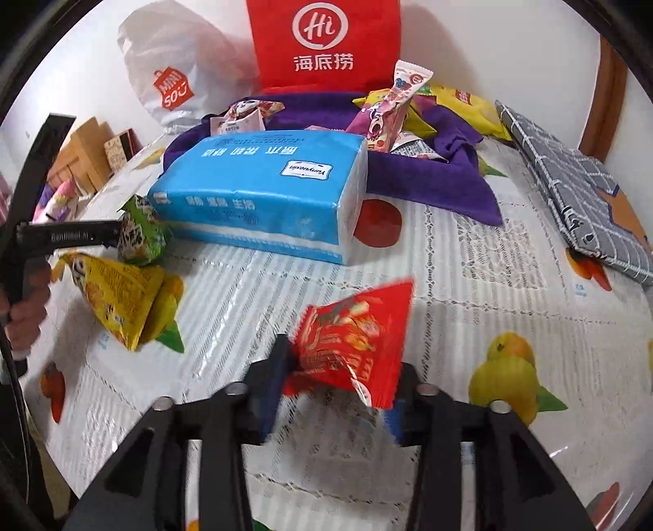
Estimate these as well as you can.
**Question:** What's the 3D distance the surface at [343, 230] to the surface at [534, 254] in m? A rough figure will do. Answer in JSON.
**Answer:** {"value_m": 0.17}

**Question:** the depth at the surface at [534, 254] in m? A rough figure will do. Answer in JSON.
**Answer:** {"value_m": 0.16}

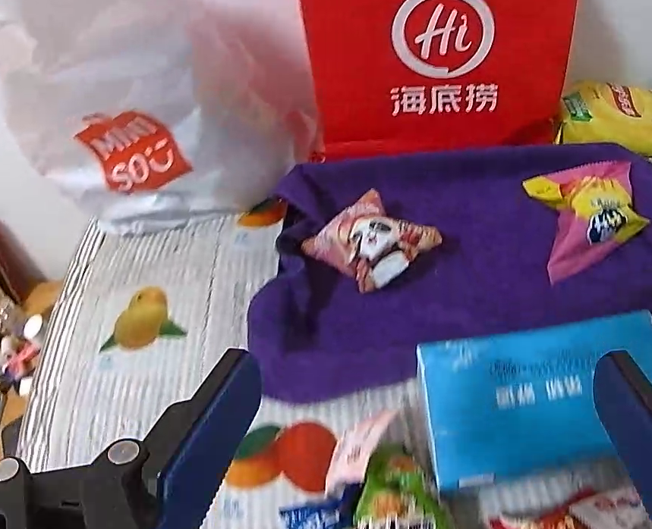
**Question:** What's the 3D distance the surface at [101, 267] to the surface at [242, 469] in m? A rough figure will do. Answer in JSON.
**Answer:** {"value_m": 0.27}

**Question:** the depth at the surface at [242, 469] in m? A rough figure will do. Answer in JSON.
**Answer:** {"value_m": 0.29}

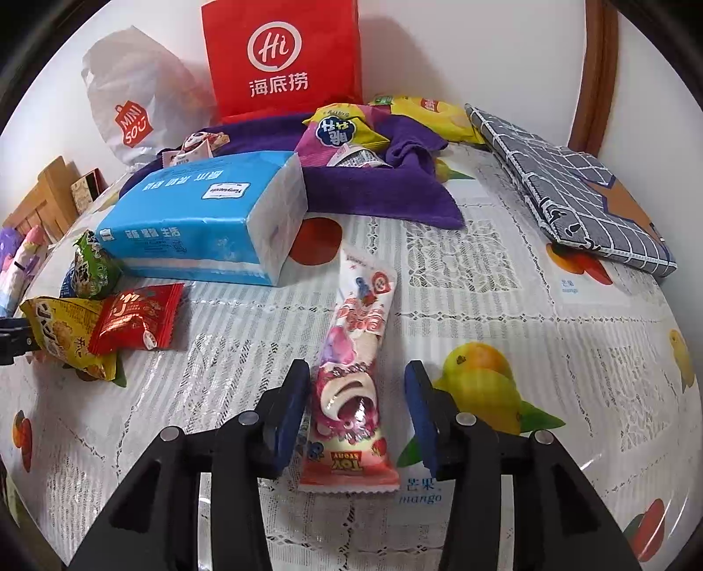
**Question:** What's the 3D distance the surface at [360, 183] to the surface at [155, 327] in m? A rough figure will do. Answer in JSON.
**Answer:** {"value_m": 0.17}

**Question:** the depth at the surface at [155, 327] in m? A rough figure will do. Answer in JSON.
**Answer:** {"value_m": 0.13}

